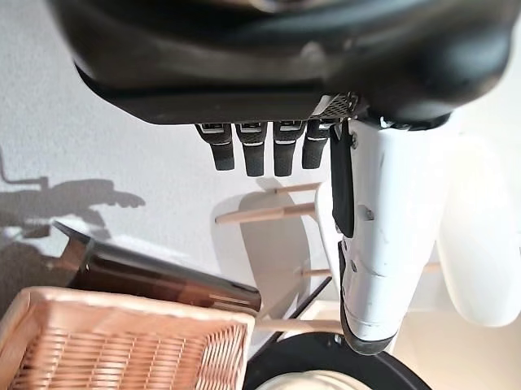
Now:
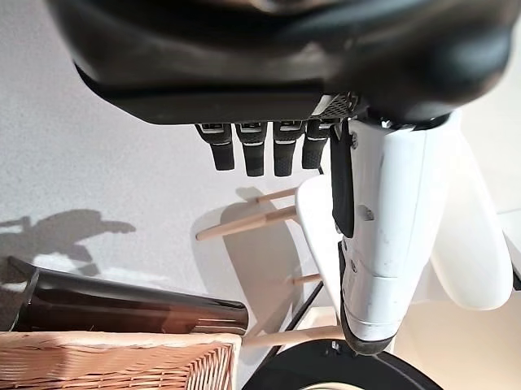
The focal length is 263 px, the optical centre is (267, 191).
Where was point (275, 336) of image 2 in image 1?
[279, 322]
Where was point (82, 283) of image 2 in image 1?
[126, 254]
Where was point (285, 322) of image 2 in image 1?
[289, 311]
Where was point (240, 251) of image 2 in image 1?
[254, 238]
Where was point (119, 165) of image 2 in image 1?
[151, 145]
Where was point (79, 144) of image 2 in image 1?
[118, 122]
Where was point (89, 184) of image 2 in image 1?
[124, 160]
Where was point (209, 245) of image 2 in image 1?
[226, 230]
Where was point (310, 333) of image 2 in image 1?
[313, 324]
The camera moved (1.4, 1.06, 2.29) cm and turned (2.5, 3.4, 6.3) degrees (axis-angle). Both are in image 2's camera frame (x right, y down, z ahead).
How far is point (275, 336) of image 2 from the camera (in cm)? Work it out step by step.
In image 1: (279, 322)
Lens distortion: small
Without the rotation = (279, 322) rotated by (-2.5, -3.4, -6.3) degrees = (279, 335)
Shift in x = 279 - 275 = 4 px, too small to triangulate
Estimated depth ≈ 69.2 cm
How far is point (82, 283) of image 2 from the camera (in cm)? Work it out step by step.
In image 1: (126, 254)
Lens distortion: small
Without the rotation = (126, 254) rotated by (-2.5, -3.4, -6.3) degrees = (112, 285)
Shift in x = 112 - 82 = 30 px
Pixels from centre = 112 - 267 = -155 px
Depth = (focal length · move right - pixels from centre · move ahead) / shift = (263 · 1.4 - (-155) · 2.29) / 30 = (368.2 - (-354.95)) / 30 = 723.15 / 30 = 24.1 cm
